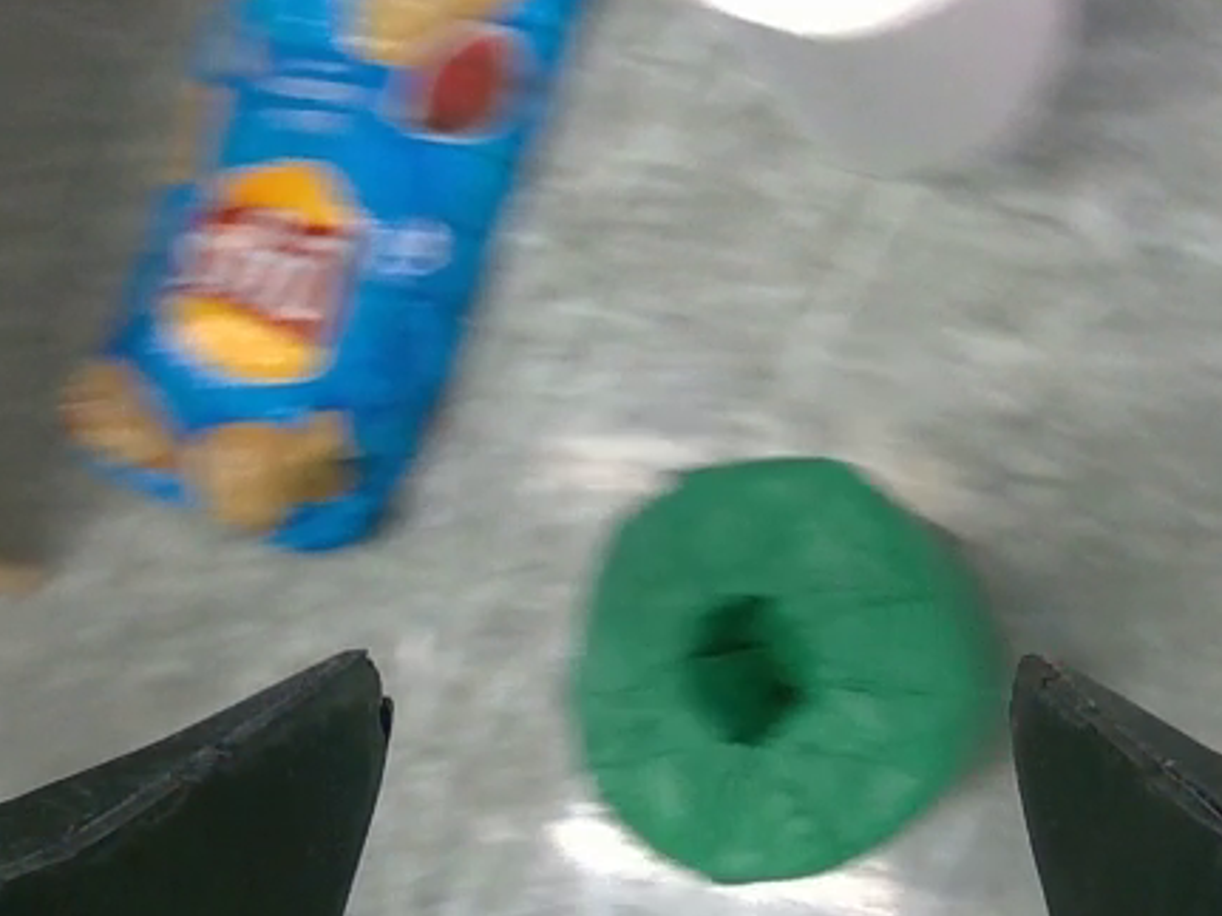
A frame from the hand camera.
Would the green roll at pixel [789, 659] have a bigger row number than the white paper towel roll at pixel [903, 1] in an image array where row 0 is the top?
Yes
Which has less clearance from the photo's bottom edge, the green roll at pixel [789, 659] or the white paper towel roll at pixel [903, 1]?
The green roll
